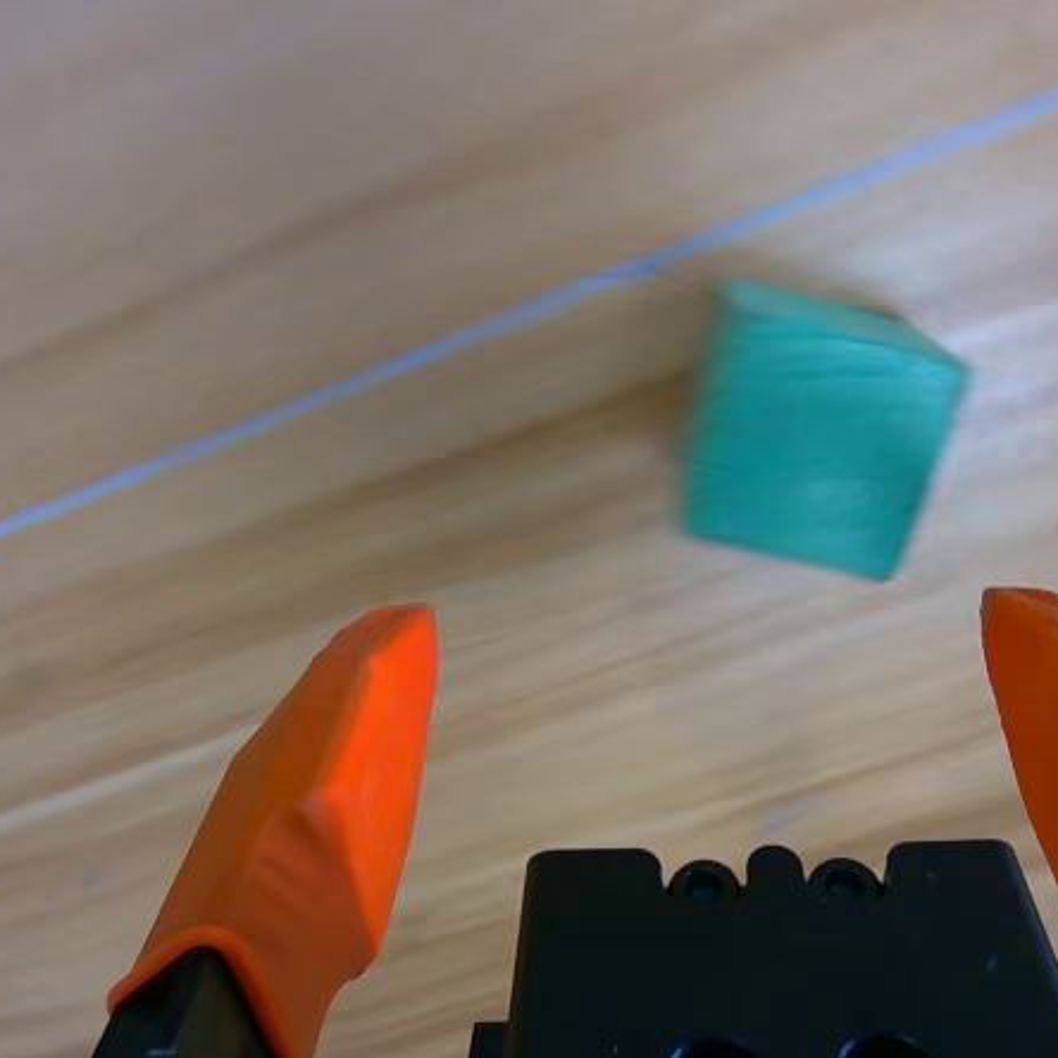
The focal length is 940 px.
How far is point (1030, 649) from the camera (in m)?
0.122
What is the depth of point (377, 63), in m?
0.178
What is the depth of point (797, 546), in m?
0.176
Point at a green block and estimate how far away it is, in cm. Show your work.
Location: (818, 430)
Edge pixels: (692, 401), (938, 460)
Apparent span = √((938 - 692)² + (460 - 401)²) = 253 px
True span ≈ 4.5 cm
Depth = focal length · true span / apparent span = 940 · 4.5 / 253 = 16.7 cm
